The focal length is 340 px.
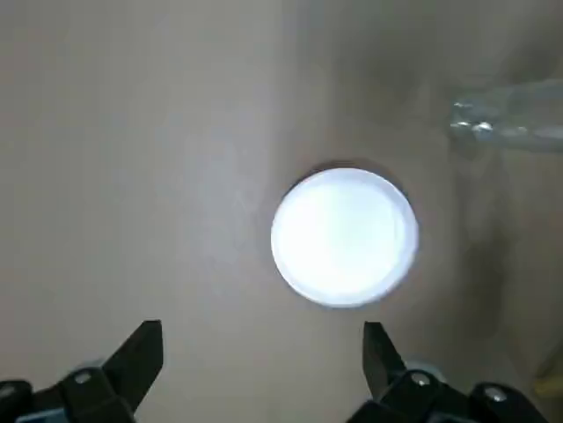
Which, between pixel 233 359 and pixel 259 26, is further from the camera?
pixel 233 359

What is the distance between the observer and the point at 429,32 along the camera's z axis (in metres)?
0.40

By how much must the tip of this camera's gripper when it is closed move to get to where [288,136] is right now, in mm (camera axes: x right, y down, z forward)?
(16, -152, 276)

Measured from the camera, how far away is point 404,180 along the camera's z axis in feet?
1.46

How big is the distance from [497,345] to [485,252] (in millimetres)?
151

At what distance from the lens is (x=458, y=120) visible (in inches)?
16.54

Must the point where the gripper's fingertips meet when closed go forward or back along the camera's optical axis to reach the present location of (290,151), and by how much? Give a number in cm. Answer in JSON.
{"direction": "forward", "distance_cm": 28.2}

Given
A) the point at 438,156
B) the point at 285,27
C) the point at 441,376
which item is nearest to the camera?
the point at 285,27

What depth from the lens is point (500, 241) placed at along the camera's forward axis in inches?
18.13

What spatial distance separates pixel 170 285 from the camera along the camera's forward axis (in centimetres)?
49.1

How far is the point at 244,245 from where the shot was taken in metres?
0.47

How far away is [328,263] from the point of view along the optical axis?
18.37 inches

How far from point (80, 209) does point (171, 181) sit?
135 mm

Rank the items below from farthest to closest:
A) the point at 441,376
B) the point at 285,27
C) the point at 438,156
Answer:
the point at 441,376 > the point at 438,156 > the point at 285,27

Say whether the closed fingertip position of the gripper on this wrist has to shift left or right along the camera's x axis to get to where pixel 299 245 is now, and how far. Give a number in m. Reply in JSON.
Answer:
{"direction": "right", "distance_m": 0.030}

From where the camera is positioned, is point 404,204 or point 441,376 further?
point 441,376

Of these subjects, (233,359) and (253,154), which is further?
(233,359)

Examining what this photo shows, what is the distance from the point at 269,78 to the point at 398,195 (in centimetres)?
21.7

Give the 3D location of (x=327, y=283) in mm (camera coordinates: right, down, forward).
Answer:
(62, 93, 474)

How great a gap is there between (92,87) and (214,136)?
160 mm

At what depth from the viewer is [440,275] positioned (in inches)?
18.79

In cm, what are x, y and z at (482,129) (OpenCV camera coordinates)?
(23.6, -10.3, 40.1)

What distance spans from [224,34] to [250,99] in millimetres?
78

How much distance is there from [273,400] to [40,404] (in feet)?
1.67

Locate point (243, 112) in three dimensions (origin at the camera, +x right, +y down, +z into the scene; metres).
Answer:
(-0.050, -0.129, 0.425)

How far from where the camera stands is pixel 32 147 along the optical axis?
442 mm

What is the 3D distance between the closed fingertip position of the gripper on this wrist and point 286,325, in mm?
366
